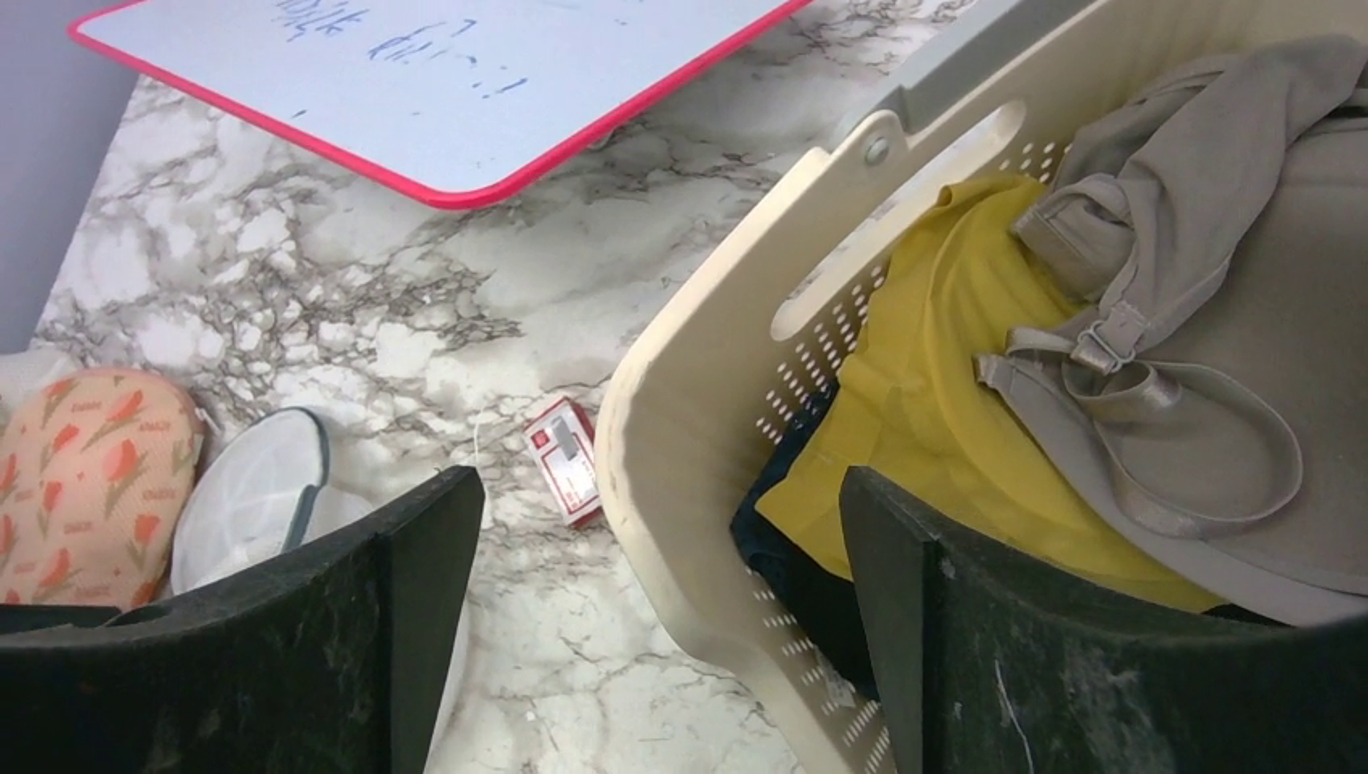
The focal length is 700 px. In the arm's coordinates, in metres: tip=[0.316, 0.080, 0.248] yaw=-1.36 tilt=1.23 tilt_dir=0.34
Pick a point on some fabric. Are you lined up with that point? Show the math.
Fabric: at (918, 426)
Where the gripper would land, going straight down: (778, 541)
Gap right in the image ≈ 0.053 m
Gap up in the image ≈ 0.029 m
Image right, in the arm's axes = (cos(yaw), sin(yaw)) = (cos(-1.36), sin(-1.36)) = (0.209, -0.978)
Image up, in the arm's axes = (-sin(yaw), cos(yaw)) = (0.978, 0.209)
Move = gap right · image right + gap up · image up = 0.053 · (0.209, -0.978) + 0.029 · (0.978, 0.209) = (0.039, -0.046) m
Goal = tip + move = (0.316, 0.080) + (0.039, -0.046) = (0.355, 0.034) m
Length of the move = √(0.039² + (-0.046)²) = 0.060 m
Lined up (within 0.02 m)? 0.060 ≥ 0.02, so no
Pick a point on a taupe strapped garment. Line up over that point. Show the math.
Taupe strapped garment: at (1189, 395)
Where the gripper would land, going straight down: (778, 541)
Gap right in the image ≈ 0.131 m
Gap up in the image ≈ 0.033 m
Image right, in the arm's axes = (cos(yaw), sin(yaw)) = (cos(-1.36), sin(-1.36)) = (0.209, -0.978)
Image up, in the arm's axes = (-sin(yaw), cos(yaw)) = (0.978, 0.209)
Move = gap right · image right + gap up · image up = 0.131 · (0.209, -0.978) + 0.033 · (0.978, 0.209) = (0.060, -0.121) m
Goal = tip + move = (0.316, 0.080) + (0.060, -0.121) = (0.376, -0.041) m
Length of the move = √(0.060² + (-0.121)²) = 0.135 m
Lined up to begin with (within 0.02 m)? 0.135 ≥ 0.02, so no
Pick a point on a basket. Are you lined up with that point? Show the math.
Basket: at (1038, 63)
Where the gripper would land, going straight down: (778, 541)
Gap right in the image ≈ 0.103 m
Gap up in the image ≈ 0.138 m
Image right, in the arm's axes = (cos(yaw), sin(yaw)) = (cos(-1.36), sin(-1.36)) = (0.209, -0.978)
Image up, in the arm's axes = (-sin(yaw), cos(yaw)) = (0.978, 0.209)
Move = gap right · image right + gap up · image up = 0.103 · (0.209, -0.978) + 0.138 · (0.978, 0.209) = (0.156, -0.072) m
Goal = tip + move = (0.316, 0.080) + (0.156, -0.072) = (0.472, 0.008) m
Length of the move = √(0.156² + (-0.072)²) = 0.172 m
Lined up (within 0.02 m)? 0.172 ≥ 0.02, so no
